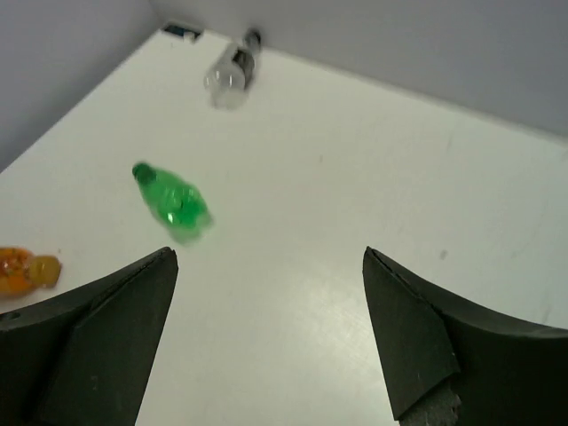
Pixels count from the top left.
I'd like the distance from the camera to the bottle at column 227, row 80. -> 553 mm
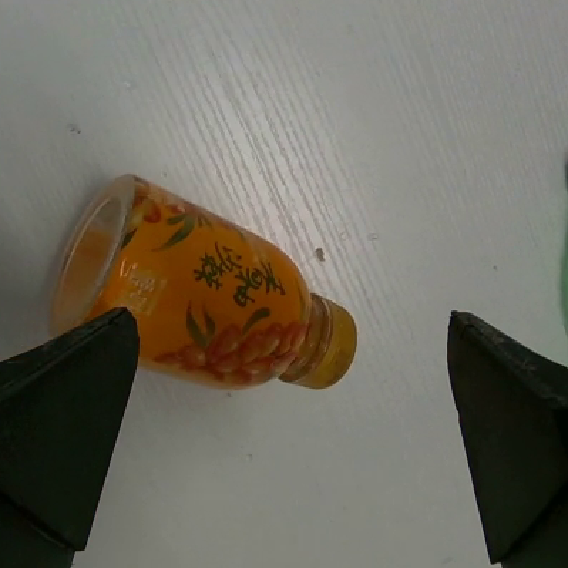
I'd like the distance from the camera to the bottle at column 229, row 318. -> 190 mm
